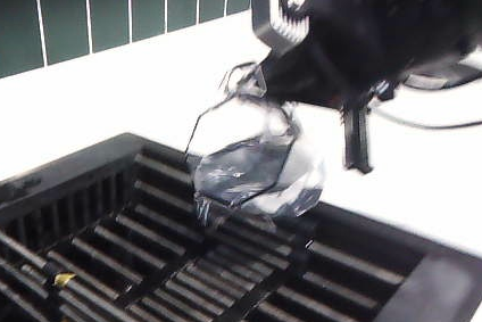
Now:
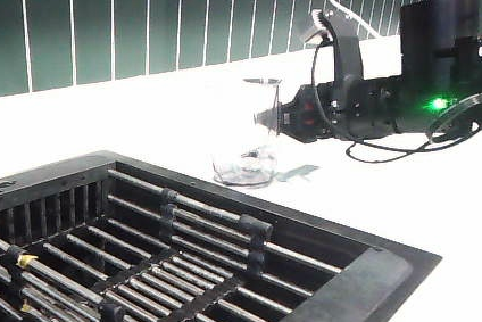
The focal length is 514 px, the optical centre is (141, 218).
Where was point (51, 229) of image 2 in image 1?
[79, 223]
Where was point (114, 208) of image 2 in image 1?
[141, 196]
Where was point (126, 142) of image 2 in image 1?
[150, 119]
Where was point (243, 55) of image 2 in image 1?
hidden
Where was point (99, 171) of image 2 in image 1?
[126, 160]
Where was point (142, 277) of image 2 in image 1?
[177, 277]
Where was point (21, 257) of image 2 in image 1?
[57, 277]
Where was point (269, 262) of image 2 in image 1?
[314, 260]
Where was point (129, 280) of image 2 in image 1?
[163, 282]
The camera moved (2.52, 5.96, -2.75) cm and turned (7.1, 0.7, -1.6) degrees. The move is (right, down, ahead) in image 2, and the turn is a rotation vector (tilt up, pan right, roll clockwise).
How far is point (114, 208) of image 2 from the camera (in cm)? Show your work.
Same point in image 1: (141, 196)
Lens distortion: small
Corrected for the turn = (141, 196) rotated by (-7.1, -0.7, 1.6) degrees = (134, 260)
Shift in y = 260 - 208 = 52 px
Pixels from centre = 260 - 218 = 42 px
Depth = (focal length · move down - pixels from centre · move ahead) / shift = (514 · 5.96 - 42 · (-2.75)) / 52 = (3063.44 - (-115.5)) / 52 = 3178.94 / 52 = 61.1 cm
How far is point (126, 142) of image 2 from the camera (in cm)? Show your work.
Same point in image 1: (150, 119)
Lens distortion: small
Corrected for the turn = (150, 119) rotated by (-7.1, -0.7, 1.6) degrees = (145, 184)
Shift in y = 184 - 142 = 42 px
Pixels from centre = 184 - 218 = -34 px
Depth = (focal length · move down - pixels from centre · move ahead) / shift = (514 · 5.96 - (-34) · (-2.75)) / 42 = (3063.44 - 93.5) / 42 = 2969.94 / 42 = 70.7 cm
